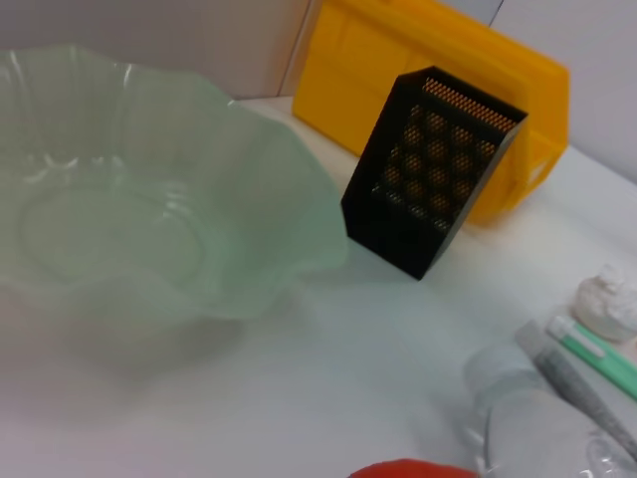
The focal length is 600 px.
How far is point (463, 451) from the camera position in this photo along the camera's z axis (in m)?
0.284

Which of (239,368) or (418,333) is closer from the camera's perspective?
(239,368)

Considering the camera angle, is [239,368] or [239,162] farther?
[239,162]

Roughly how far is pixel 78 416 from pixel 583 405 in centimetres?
25.8

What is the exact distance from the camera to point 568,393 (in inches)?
13.37

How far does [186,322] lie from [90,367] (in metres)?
0.052

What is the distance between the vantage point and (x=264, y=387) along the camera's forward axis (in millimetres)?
272

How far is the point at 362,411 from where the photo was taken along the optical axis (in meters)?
0.282

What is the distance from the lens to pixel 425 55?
449 mm

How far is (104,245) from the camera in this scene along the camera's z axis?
307mm

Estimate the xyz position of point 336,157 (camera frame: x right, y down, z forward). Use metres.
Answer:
(0.021, -0.070, 0.505)

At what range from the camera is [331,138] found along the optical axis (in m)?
0.527

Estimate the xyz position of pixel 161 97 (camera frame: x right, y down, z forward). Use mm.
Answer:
(-88, -85, 358)

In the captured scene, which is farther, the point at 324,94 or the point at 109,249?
the point at 324,94

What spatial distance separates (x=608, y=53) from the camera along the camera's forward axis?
75.6cm

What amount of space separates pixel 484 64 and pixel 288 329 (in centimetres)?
24.5

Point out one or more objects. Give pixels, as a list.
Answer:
- orange (413, 468)

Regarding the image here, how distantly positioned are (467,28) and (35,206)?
1.331 ft
